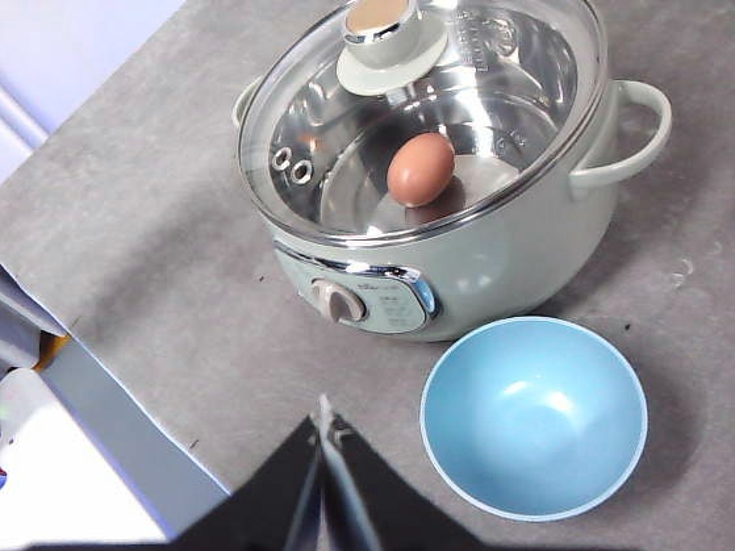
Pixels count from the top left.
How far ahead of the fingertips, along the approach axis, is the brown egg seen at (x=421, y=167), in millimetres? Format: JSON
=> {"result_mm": 310}
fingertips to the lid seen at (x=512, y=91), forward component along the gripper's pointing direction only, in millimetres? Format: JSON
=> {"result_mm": 355}
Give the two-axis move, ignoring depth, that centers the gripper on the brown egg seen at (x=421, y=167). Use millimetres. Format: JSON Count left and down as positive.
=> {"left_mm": -69, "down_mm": -18}
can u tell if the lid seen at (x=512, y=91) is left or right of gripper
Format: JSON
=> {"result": "right"}
